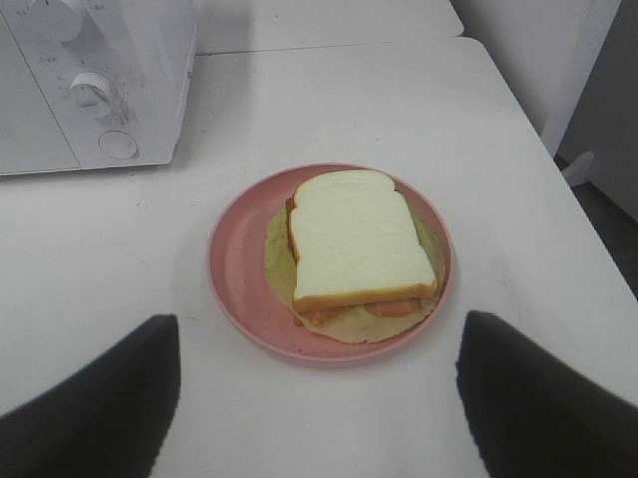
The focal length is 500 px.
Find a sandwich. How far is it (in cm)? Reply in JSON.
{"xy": [357, 264], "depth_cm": 38.3}
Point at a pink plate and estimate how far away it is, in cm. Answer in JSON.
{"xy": [240, 288], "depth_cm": 42.3}
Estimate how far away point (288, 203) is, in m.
0.442
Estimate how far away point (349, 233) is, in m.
0.404
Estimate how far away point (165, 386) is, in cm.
10.9
